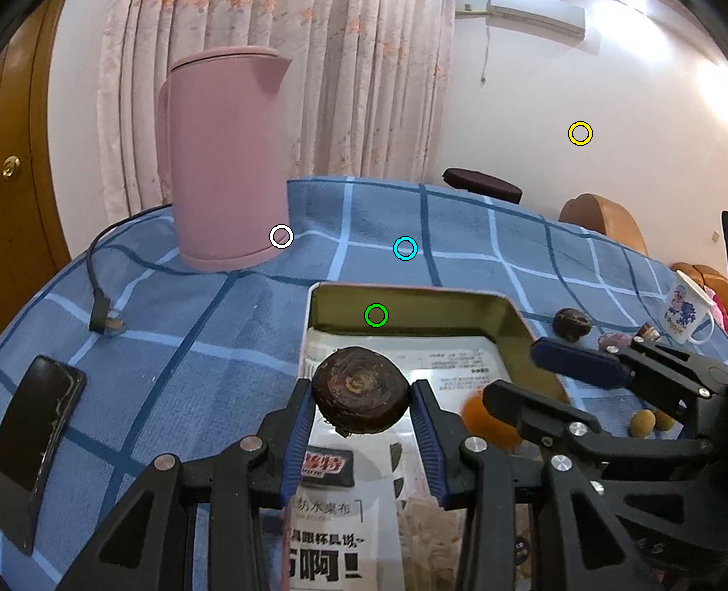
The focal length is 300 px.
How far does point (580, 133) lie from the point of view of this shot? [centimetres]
169.2
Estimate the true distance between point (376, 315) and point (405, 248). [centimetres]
17.1
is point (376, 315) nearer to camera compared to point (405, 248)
yep
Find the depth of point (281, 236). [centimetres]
32.3
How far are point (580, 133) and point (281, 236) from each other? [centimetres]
267.0
